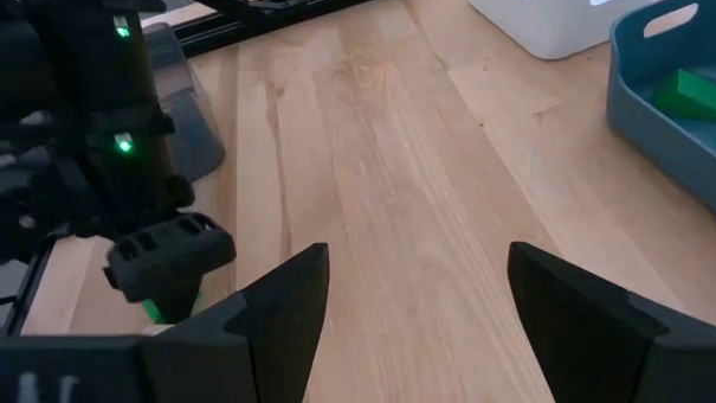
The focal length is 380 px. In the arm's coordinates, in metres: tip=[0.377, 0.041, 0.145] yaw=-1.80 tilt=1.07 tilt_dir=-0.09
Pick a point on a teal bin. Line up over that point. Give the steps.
Teal bin: pixel (698, 148)
Spot straight below the gripper: (462, 384)
Offset right in the picture ≈ 0.164 m
Offset up in the picture ≈ 0.113 m
Picture right, in the arm's axes = (cos(yaw), sin(yaw)) = (cos(-1.80), sin(-1.80)) = (-0.227, -0.974)
Picture up, in the arm's axes = (-sin(yaw), cos(yaw)) = (0.974, -0.227)
Move = offset right × picture right + offset up × picture up = 0.164 × (-0.227, -0.974) + 0.113 × (0.974, -0.227) = (0.073, -0.185) m
Target = tip + move = (0.377, 0.041) + (0.073, -0.185) = (0.450, -0.144) m
Distance to move = √(0.073² + (-0.185)²) = 0.199 m
Already lined up (within 0.02 m)? 0.199 ≥ 0.02, so no
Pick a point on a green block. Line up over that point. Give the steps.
Green block: pixel (690, 100)
Spot straight below the gripper: (462, 384)
Offset right in the picture ≈ 0.200 m
Offset up in the picture ≈ 0.183 m
Picture right, in the arm's axes = (cos(yaw), sin(yaw)) = (cos(-1.80), sin(-1.80)) = (-0.227, -0.974)
Picture up, in the arm's axes = (-sin(yaw), cos(yaw)) = (0.974, -0.227)
Move = offset right × picture right + offset up × picture up = 0.200 × (-0.227, -0.974) + 0.183 × (0.974, -0.227) = (0.133, -0.236) m
Target = tip + move = (0.377, 0.041) + (0.133, -0.236) = (0.510, -0.195) m
Distance to move = √(0.133² + (-0.236)²) = 0.271 m
Already lined up (within 0.02 m)? 0.271 ≥ 0.02, so no
